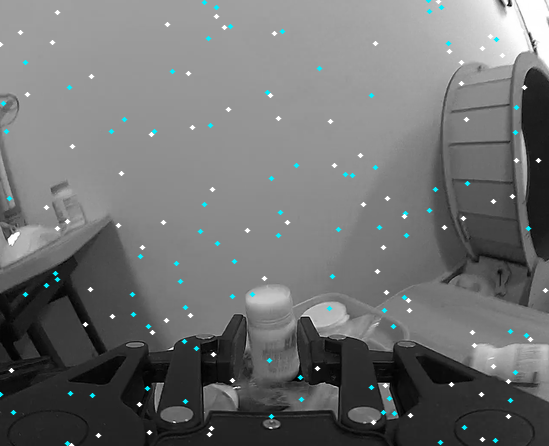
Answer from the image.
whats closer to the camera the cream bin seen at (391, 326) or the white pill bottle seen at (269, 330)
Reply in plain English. The white pill bottle is nearer.
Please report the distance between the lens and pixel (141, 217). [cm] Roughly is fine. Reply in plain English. 73 cm, roughly.
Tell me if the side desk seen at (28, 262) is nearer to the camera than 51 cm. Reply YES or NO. YES.
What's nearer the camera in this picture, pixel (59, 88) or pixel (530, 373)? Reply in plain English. Pixel (530, 373) is closer to the camera.
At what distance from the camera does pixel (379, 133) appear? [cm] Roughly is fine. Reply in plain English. That's 96 cm.
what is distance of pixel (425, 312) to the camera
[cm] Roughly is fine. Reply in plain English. It's 35 cm away.
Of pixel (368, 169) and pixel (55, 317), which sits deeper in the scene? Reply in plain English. I'd go with pixel (368, 169).
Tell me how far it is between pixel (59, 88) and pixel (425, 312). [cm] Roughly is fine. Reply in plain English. It comes to 88 cm.
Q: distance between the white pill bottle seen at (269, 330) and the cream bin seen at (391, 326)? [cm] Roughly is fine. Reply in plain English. Around 16 cm.
